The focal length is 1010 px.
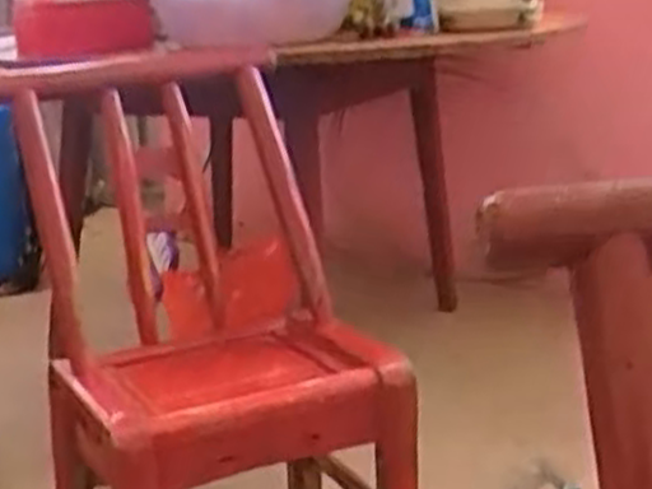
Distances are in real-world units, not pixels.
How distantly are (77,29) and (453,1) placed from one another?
0.617m

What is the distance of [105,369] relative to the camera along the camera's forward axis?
48.00 inches

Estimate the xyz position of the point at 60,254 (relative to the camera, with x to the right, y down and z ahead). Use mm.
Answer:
(-338, 11, 1263)

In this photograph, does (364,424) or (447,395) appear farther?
(447,395)

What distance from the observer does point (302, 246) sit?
1.293 metres

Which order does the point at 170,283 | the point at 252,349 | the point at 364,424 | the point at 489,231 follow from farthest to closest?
1. the point at 170,283
2. the point at 252,349
3. the point at 364,424
4. the point at 489,231

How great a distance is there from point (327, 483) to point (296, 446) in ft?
0.966

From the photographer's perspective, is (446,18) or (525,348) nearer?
(446,18)

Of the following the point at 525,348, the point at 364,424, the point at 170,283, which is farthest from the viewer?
the point at 525,348

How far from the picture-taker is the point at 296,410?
3.725 ft

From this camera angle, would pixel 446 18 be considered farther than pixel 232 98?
Yes

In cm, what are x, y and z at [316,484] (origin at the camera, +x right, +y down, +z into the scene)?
(-1.4, 33.8, 141.3)

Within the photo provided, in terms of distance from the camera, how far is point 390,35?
1.541 metres

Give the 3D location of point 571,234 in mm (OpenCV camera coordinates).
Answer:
(99, -3, 437)

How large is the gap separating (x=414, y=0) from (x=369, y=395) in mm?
684

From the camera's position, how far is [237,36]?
155.8 cm

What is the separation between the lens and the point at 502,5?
5.398ft

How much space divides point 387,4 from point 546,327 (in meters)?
0.848

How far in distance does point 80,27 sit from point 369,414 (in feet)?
2.694

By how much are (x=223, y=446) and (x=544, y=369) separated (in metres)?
1.192

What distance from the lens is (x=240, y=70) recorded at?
1369mm

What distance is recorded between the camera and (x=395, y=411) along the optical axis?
115.5cm

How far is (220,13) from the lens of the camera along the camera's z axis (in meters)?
1.540
